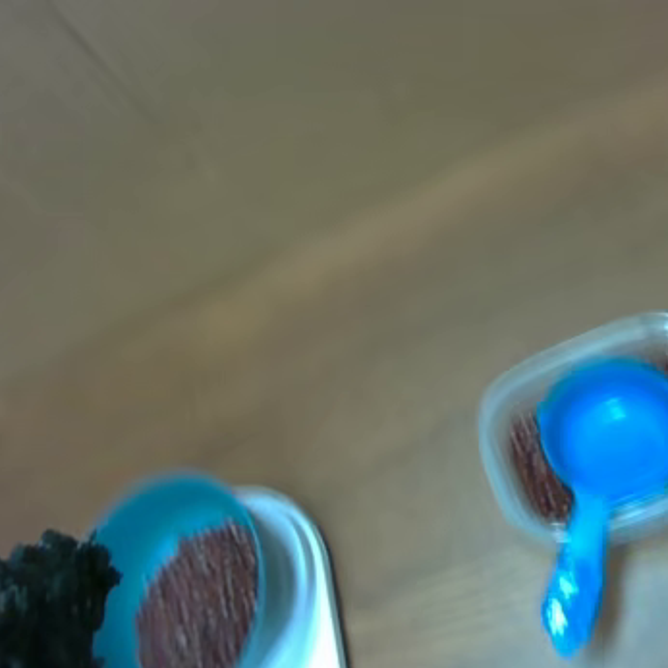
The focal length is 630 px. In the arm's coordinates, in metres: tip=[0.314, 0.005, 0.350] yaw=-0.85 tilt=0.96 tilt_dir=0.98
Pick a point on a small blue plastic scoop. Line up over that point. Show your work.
Small blue plastic scoop: at (612, 414)
Spot straight below the gripper: (611, 649)
Error right in the picture ≈ 0.024 m
Error up in the picture ≈ 0.139 m
Picture right, in the arm's axes = (cos(yaw), sin(yaw)) = (cos(-0.85), sin(-0.85)) = (0.660, -0.751)
Picture up, in the arm's axes = (-sin(yaw), cos(yaw)) = (0.751, 0.660)
Move = error right × picture right + error up × picture up = 0.024 × (0.660, -0.751) + 0.139 × (0.751, 0.660) = (0.120, 0.074) m
New position = tip + move = (0.314, 0.005) + (0.120, 0.074) = (0.434, 0.079) m
Length of the move = √(0.120² + 0.074²) = 0.141 m
Lined up before the move (within 0.02 m)? 0.141 ≥ 0.02, so no
